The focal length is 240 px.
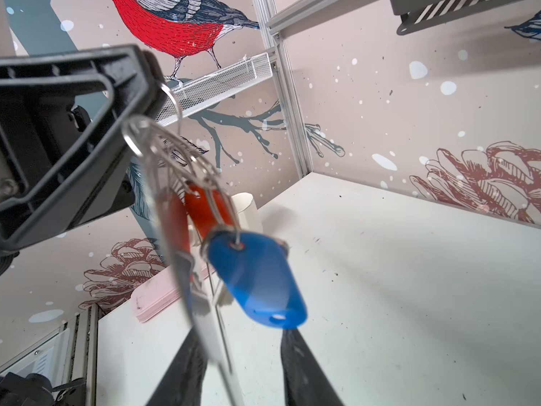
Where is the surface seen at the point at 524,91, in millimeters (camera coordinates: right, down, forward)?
(372, -155, 401)

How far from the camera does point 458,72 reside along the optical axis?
0.446 metres

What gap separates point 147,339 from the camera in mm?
458

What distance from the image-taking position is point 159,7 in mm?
522

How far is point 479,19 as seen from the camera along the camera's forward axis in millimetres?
397

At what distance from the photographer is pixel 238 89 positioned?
57.9cm

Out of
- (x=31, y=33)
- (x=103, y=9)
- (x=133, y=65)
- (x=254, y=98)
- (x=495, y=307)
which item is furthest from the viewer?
(x=254, y=98)

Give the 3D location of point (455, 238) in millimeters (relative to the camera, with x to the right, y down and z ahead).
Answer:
(313, 57, 458)

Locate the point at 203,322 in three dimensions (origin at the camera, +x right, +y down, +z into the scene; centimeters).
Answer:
(-2.5, 4.2, 9.0)

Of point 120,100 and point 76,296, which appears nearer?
point 120,100

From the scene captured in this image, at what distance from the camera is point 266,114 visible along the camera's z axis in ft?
2.454

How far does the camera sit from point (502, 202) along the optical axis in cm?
48.9

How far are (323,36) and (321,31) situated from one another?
11 millimetres

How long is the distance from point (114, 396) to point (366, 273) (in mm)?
468

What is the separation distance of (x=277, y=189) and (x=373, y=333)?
1.751 feet

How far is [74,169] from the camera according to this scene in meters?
0.078

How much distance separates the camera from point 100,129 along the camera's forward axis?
0.075 m

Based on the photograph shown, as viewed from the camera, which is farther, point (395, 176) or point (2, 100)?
point (395, 176)

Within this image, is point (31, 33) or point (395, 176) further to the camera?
point (395, 176)

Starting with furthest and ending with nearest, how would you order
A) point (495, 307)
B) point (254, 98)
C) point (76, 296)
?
point (254, 98), point (76, 296), point (495, 307)

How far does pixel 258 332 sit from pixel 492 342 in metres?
0.300

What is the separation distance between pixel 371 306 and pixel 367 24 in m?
0.501

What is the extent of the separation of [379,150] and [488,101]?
216 mm
